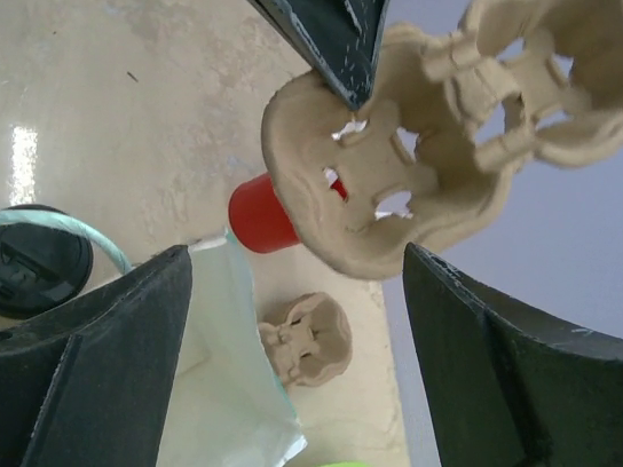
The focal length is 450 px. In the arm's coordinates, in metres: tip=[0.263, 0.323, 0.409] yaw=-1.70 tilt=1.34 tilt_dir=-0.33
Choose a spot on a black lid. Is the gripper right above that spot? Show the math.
Black lid: pixel (23, 269)
Spot straight below the gripper: (31, 338)
Gap right in the image ≈ -0.036 m
Gap up in the image ≈ 0.040 m
Image right, in the arm's axes = (cos(yaw), sin(yaw)) = (cos(-1.70), sin(-1.70)) = (-0.129, -0.992)
Image up, in the arm's axes = (-sin(yaw), cos(yaw)) = (0.992, -0.129)
Move = gap right * image right + gap up * image up = -0.036 * (-0.129, -0.992) + 0.040 * (0.992, -0.129) = (0.044, 0.031) m
Goal = tip + move = (0.263, 0.323) + (0.044, 0.031) = (0.307, 0.354) m
Length of the move = sqrt(0.044^2 + 0.031^2) = 0.054 m
Lined up (within 0.02 m)? 0.054 >= 0.02, so no
